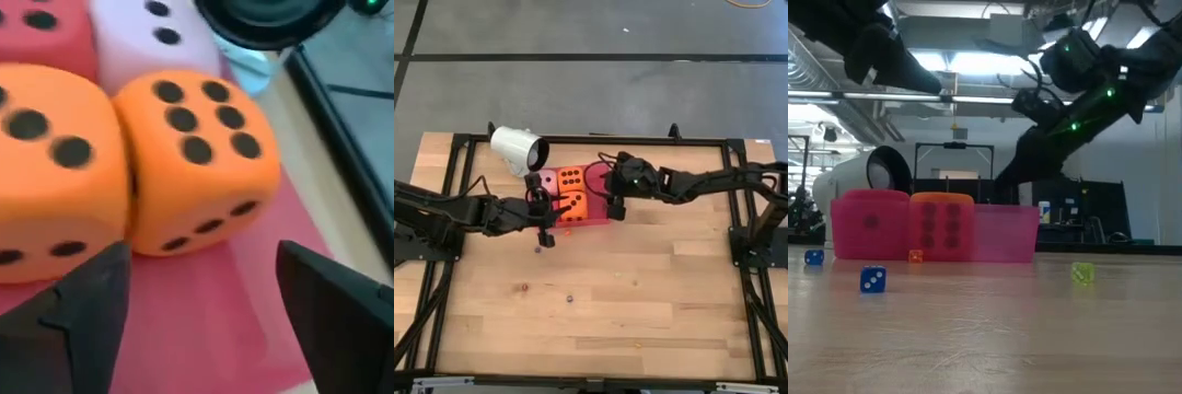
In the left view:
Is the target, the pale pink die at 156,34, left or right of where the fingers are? Left.
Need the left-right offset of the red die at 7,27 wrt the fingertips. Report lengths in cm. 9.2 cm left.
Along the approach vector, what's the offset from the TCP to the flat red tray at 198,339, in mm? Approx. 60 mm.
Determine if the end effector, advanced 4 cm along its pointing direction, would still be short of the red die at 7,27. Yes.
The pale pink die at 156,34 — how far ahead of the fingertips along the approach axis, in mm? Approx. 135 mm.
